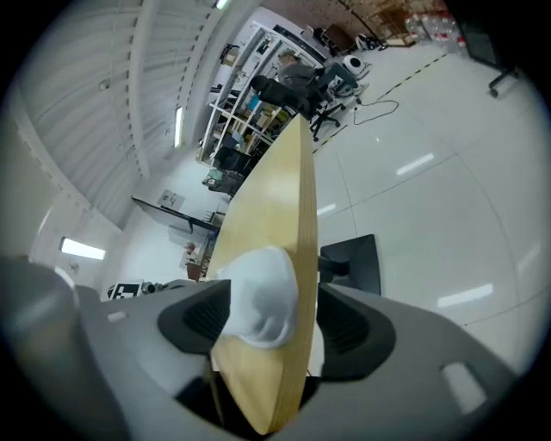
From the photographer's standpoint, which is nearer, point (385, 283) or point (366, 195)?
point (385, 283)

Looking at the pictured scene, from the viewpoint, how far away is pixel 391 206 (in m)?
0.625

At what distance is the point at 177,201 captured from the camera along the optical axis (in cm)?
285.7

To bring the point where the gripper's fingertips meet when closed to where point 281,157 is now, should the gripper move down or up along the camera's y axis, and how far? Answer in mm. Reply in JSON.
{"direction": "up", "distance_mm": 190}

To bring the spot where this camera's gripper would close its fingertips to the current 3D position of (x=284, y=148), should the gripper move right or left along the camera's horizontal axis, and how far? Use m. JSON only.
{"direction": "right", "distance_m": 0.031}

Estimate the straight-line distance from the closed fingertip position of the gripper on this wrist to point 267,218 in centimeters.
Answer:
12.0

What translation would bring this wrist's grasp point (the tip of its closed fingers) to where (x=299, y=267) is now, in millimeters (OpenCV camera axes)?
(31, -6, 12)

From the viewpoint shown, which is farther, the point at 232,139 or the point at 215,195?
the point at 215,195

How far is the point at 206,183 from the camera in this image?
7.323 ft

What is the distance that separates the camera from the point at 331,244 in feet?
2.933

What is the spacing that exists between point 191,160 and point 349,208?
14.432 ft

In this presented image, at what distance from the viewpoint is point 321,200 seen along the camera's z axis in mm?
1175

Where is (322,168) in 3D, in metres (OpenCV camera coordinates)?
(0.531, -0.550, 1.335)

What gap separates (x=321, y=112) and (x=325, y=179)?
3.757 feet

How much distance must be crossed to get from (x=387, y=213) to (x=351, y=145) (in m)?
0.817

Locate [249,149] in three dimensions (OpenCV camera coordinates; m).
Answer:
(-0.547, -1.509, 2.636)

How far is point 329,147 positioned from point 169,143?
4.285 meters

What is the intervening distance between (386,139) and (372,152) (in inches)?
6.63

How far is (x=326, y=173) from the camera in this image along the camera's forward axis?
124.8cm

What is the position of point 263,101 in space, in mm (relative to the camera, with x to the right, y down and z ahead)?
(-135, -1535, 1364)

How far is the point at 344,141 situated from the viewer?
1166 millimetres

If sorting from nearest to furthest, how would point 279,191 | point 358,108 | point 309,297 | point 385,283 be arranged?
point 309,297, point 279,191, point 385,283, point 358,108

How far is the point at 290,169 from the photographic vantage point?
21.3 centimetres

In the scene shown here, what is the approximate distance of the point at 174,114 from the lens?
7.586 ft

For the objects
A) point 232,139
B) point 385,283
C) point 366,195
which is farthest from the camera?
point 232,139

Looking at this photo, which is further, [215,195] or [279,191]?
[215,195]

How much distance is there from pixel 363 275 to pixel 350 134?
1335 millimetres
